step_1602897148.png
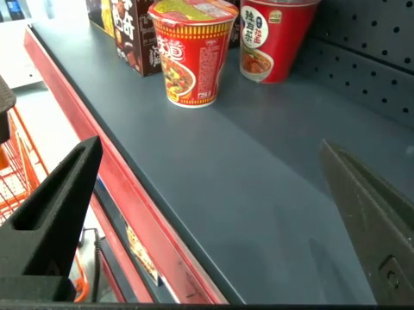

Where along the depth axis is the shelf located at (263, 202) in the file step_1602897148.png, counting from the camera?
The depth is 9.1 in.
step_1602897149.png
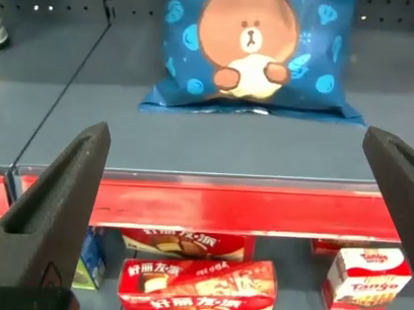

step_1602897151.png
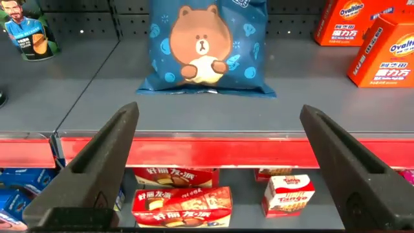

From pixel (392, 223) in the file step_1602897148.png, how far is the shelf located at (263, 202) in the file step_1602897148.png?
Estimated: 6.0 in.
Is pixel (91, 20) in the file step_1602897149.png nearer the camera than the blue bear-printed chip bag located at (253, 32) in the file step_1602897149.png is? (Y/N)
N
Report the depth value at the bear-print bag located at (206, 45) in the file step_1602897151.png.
Approximately 11.1 in.
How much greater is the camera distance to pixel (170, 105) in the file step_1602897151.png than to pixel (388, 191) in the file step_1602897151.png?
Something like 9.4 in.
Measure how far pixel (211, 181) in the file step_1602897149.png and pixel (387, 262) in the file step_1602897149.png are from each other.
Approximately 16.0 in.
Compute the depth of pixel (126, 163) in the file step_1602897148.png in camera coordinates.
Close to 10.1 in.
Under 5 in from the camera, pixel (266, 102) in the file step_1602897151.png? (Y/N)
N
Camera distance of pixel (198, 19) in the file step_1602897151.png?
Somewhere near 10.6 in.
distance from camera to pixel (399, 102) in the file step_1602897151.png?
Depth: 12.4 in.
